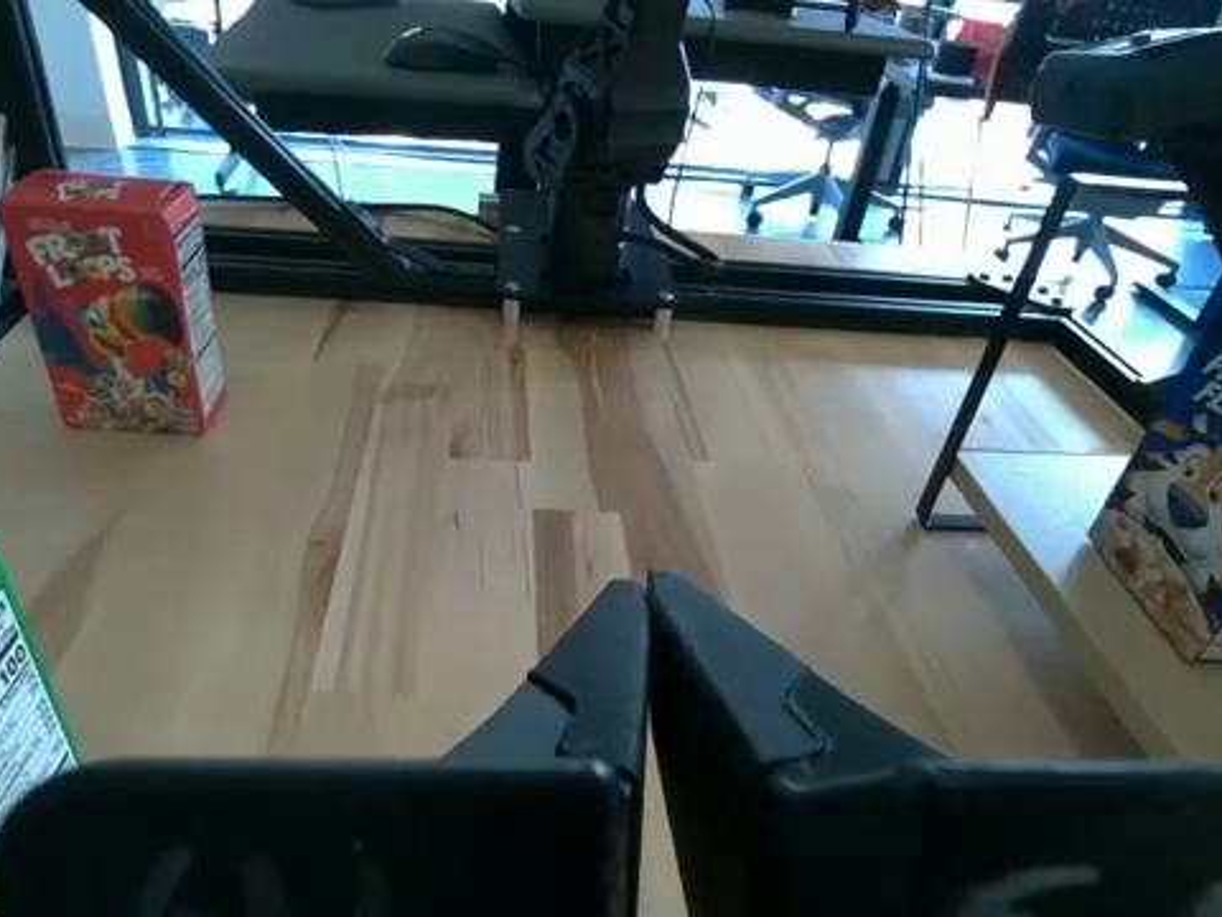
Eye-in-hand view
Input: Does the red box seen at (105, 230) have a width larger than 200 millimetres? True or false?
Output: False
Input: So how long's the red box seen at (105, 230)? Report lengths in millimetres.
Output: About 124 millimetres
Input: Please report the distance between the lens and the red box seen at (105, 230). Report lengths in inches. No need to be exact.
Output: About 14 inches
